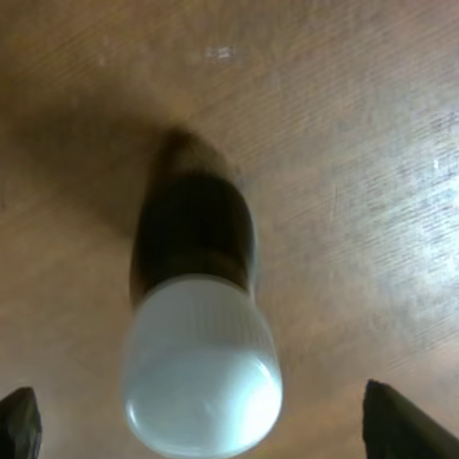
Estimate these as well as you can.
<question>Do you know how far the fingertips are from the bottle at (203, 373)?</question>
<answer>Around 0.9 inches to the bottle at (203, 373).</answer>
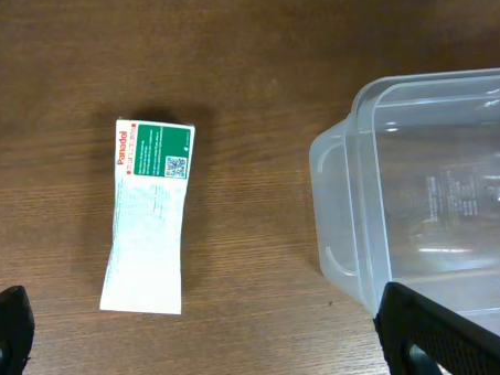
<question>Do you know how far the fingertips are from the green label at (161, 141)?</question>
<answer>Around 5.9 inches to the green label at (161, 141).</answer>
